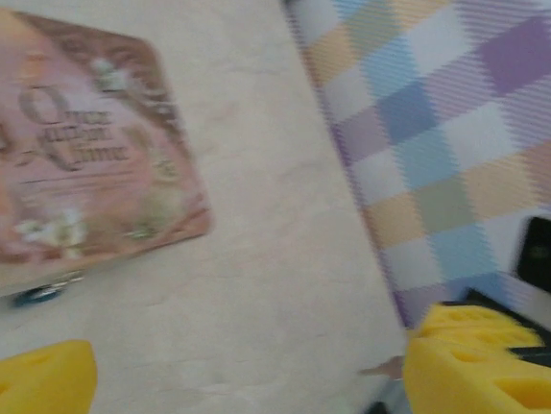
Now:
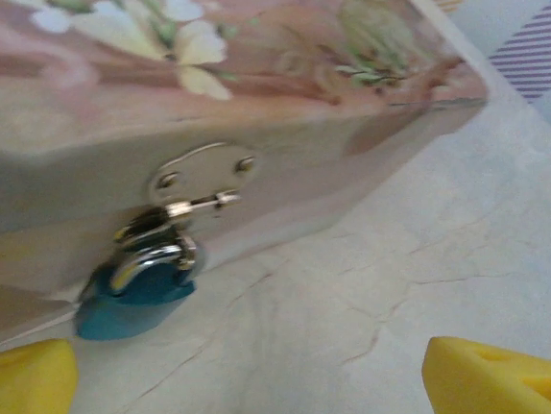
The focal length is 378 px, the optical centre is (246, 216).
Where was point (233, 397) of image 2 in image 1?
[93, 310]
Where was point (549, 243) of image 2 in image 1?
[297, 263]
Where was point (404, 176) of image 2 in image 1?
[219, 216]
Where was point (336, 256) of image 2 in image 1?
[159, 257]
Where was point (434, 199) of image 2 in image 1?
[232, 231]
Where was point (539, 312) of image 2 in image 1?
[266, 299]
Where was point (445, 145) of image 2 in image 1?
[257, 197]
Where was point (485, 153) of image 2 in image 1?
[284, 204]
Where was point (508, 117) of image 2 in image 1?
[318, 178]
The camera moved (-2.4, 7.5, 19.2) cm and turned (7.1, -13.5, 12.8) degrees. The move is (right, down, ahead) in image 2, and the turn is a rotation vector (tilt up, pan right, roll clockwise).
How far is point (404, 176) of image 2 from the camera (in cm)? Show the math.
Same point in image 1: (219, 216)
Lens distortion: small
Corrected for the turn = (219, 216) rotated by (-7.1, 13.5, -12.8) degrees = (314, 259)
Shift in x = 314 - 404 = -90 px
Pixels from centre = 314 - 246 = 68 px
Depth = (focal length · move right - pixels from centre · move ahead) / shift = (378 · (-2.4) - 68 · 19.2) / (-90) = (-907.2 - 1305.6) / (-90) = -2212.8 / (-90) = 24.6 cm
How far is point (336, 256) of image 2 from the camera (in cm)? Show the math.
Same point in image 1: (159, 257)
Lens distortion: small
Corrected for the turn = (159, 257) rotated by (-7.1, 13.5, -12.8) degrees = (264, 312)
Shift in x = 264 - 336 = -72 px
Pixels from centre = 264 - 246 = 18 px
Depth = (focal length · move right - pixels from centre · move ahead) / shift = (378 · (-2.4) - 18 · 19.2) / (-72) = (-907.2 - 345.6) / (-72) = -1252.8 / (-72) = 17.4 cm
